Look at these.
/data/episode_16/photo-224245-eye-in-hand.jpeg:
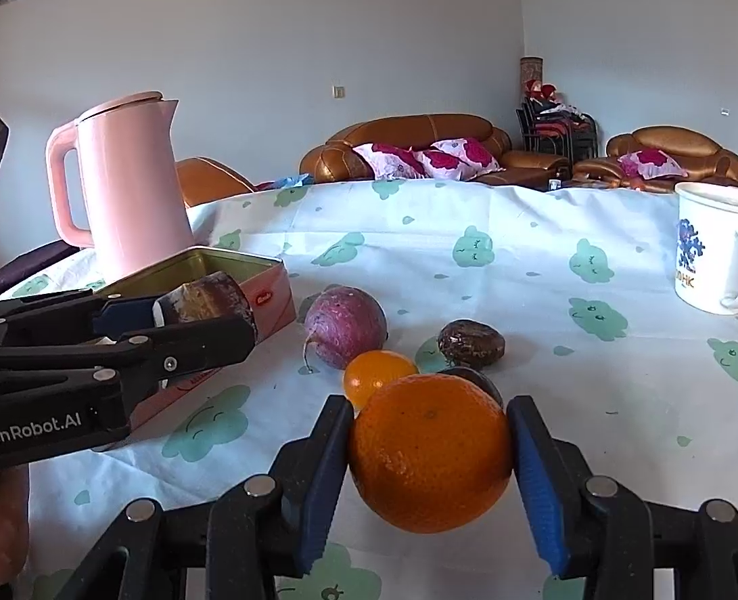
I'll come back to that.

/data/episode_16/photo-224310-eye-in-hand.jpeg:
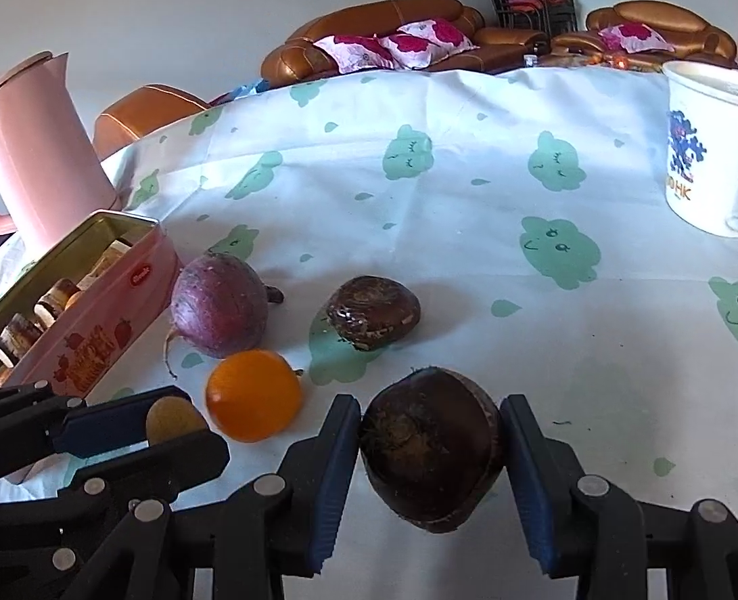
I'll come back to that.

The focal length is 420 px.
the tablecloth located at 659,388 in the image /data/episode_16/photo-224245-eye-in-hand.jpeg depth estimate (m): 0.19
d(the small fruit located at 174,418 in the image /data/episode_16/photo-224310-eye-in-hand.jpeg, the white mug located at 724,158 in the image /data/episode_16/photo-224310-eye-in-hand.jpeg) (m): 0.29
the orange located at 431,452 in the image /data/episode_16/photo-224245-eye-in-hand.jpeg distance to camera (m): 0.10
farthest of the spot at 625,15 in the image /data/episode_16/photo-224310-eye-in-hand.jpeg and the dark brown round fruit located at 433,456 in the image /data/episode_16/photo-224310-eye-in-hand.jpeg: spot at 625,15 in the image /data/episode_16/photo-224310-eye-in-hand.jpeg
